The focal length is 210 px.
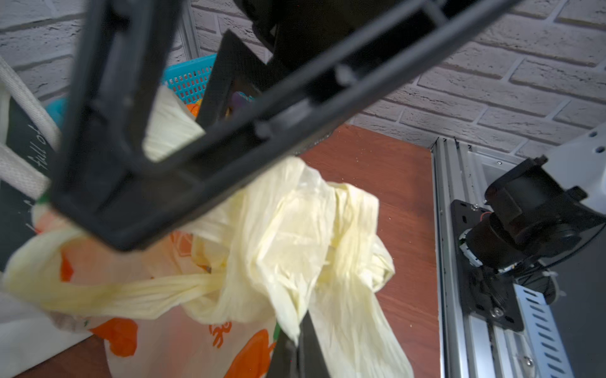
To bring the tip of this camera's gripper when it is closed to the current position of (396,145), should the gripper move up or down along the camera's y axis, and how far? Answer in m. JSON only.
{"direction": "up", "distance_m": 0.171}

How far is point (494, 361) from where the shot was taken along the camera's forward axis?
0.844 feet

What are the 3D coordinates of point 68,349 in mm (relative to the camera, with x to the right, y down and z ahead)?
(-241, 149, 222)

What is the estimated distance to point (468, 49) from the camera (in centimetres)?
43.2

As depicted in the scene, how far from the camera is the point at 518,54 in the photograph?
0.41 metres

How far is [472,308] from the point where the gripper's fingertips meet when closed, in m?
0.31

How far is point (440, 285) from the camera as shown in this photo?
0.32 m

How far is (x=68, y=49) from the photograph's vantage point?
0.42 metres

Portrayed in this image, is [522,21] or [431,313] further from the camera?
[522,21]

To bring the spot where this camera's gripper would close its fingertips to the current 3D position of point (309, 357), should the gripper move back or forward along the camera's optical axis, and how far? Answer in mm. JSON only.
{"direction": "back", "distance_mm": 28}

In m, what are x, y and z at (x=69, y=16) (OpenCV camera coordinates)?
(-0.432, -0.322, 0.405)

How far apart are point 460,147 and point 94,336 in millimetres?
762

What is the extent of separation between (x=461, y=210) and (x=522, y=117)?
281 millimetres

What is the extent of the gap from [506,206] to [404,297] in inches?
6.47

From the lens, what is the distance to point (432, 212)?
0.40 metres

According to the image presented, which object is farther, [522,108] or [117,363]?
[522,108]

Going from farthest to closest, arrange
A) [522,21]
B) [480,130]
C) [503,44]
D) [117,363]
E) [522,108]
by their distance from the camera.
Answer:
[480,130], [522,108], [503,44], [522,21], [117,363]

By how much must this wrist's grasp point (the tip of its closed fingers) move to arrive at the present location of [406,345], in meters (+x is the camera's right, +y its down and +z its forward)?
(0.134, 0.118, 0.165)

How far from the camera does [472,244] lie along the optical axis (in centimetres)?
32.4

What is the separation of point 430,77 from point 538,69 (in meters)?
0.18

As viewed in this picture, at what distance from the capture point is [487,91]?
466mm

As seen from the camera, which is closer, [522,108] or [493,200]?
[493,200]

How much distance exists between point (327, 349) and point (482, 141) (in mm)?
654

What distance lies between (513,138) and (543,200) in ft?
1.25

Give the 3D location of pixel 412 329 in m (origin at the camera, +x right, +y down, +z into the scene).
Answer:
(0.146, 0.158, 0.271)

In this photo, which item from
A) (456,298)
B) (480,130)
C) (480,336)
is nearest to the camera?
(480,336)

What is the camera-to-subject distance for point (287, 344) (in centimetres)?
7.2
